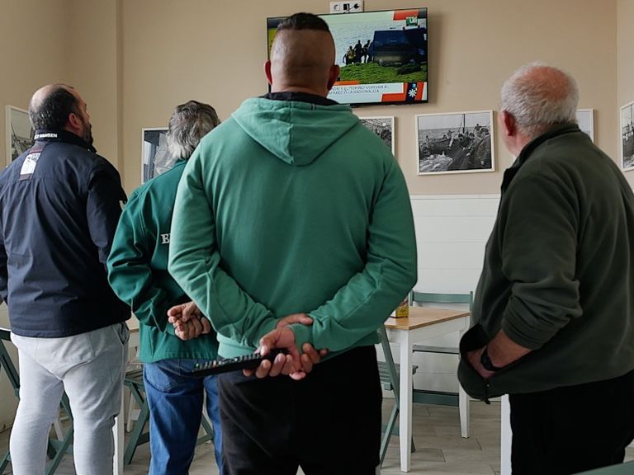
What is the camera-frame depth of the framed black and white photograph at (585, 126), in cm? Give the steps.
Opposite edges: (591, 108), (592, 141)
Real size across the line of sight ~ 23.5 cm
Apparent size = sqrt((592 - 591)**2 + (141 - 108)**2) = 33 px
Focal length ~ 640 px
Distance = focal length * real size / apparent size = 640 * 23.5 / 33 = 455.8 cm
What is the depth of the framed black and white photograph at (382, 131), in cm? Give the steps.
Opposite edges: (360, 117), (395, 153)
Real size across the line of sight ~ 38.1 cm
Apparent size = sqrt((395 - 360)**2 + (153 - 117)**2) = 50 px
Distance = focal length * real size / apparent size = 640 * 38.1 / 50 = 487.7 cm
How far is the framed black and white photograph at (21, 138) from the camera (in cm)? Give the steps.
Opposite edges: (8, 105), (11, 162)
Real size across the line of sight ~ 37.9 cm
Apparent size = sqrt((11 - 8)**2 + (162 - 105)**2) = 57 px
Distance = focal length * real size / apparent size = 640 * 37.9 / 57 = 425.5 cm
